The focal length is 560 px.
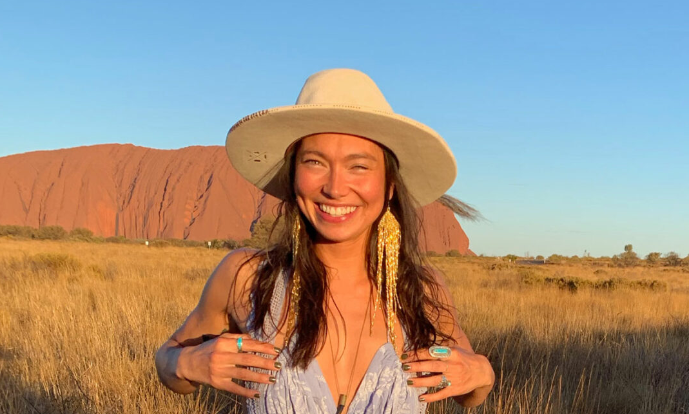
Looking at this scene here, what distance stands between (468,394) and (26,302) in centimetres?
775

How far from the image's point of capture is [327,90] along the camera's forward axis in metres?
1.78

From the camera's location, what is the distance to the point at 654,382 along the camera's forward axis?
517 cm

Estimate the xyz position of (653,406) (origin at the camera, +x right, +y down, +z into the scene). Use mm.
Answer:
(2409, 1556, 4412)

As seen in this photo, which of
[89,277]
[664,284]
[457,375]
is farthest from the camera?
[664,284]

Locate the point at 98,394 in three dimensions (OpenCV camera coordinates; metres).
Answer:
(-1.73, 1.32, 3.94)

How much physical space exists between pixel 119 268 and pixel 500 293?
9770mm

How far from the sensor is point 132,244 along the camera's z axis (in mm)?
42614

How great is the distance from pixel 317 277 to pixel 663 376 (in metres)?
4.66

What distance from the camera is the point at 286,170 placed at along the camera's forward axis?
2.02 metres

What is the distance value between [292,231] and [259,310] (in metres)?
0.29

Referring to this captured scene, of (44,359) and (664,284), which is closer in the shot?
(44,359)

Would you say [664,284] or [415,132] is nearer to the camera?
[415,132]

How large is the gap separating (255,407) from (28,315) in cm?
685

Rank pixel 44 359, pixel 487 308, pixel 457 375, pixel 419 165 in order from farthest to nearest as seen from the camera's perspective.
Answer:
1. pixel 487 308
2. pixel 44 359
3. pixel 419 165
4. pixel 457 375

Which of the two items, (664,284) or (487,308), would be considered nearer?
(487,308)

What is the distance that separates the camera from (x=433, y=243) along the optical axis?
594 cm

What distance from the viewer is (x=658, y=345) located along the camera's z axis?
614cm

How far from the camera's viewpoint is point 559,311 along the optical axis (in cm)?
885

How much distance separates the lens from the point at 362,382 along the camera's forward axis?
1745 mm

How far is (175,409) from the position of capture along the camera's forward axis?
366cm

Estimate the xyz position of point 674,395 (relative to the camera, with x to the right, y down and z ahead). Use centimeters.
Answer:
(273, 156, 469)

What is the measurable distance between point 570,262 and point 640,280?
31725 millimetres
